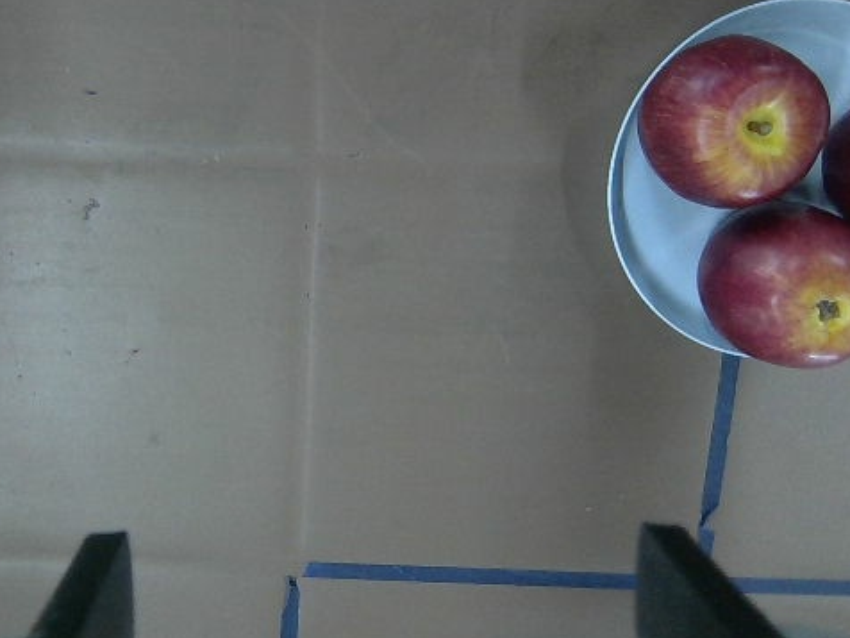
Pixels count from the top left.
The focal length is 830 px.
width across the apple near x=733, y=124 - 0.08 meters
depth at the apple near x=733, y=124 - 0.36 meters
